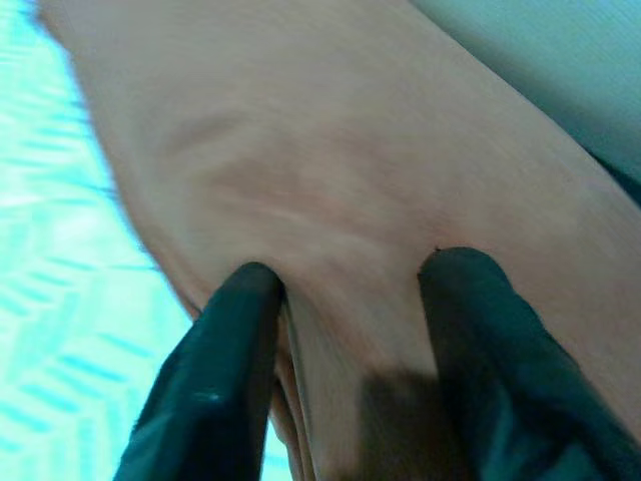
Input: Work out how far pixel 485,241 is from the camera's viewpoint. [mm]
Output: 106 millimetres
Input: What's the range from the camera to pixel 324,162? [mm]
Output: 117 millimetres
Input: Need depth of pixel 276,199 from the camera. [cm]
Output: 11.3 centimetres
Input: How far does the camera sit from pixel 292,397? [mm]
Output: 97 millimetres
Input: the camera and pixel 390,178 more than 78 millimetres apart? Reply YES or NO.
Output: YES
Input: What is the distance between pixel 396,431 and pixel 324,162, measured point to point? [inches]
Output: 2.8 inches
